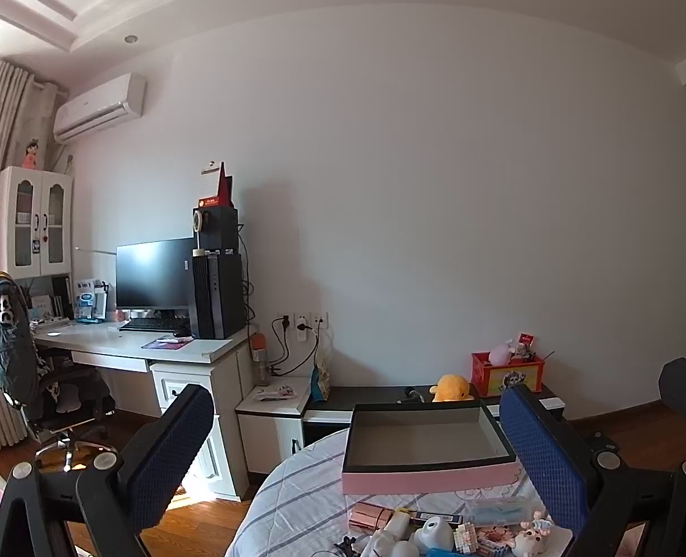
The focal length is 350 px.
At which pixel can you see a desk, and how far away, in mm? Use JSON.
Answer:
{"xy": [138, 347], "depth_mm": 1307}

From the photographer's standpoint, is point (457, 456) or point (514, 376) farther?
point (514, 376)

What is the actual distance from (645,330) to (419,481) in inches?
81.78

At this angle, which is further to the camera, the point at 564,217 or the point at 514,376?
the point at 564,217

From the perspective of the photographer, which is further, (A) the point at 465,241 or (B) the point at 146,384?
(B) the point at 146,384

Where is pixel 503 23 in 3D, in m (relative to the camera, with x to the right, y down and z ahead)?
(0.964, -1.577, 1.517)

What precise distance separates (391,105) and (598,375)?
6.391 feet

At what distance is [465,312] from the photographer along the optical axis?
5.419ft

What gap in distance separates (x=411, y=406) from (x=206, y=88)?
6.566 feet

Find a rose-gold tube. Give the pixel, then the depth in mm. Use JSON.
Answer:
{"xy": [371, 516], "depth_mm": 376}

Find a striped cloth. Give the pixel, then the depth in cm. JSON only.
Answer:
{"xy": [284, 529], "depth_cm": 38.5}

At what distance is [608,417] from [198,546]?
235.0cm

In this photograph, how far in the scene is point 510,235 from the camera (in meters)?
1.61

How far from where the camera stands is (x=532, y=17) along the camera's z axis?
4.865 ft

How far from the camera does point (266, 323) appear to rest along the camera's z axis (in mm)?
1745

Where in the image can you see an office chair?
(42, 384)

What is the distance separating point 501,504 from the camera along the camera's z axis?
35.8 cm

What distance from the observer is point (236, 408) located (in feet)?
4.58

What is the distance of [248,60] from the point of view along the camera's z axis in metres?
1.69

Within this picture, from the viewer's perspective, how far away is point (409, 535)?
0.35 meters

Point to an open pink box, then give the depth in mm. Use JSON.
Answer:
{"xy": [427, 479], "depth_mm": 458}

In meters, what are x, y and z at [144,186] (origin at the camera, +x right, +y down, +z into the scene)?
(-1.207, -0.564, 1.797)
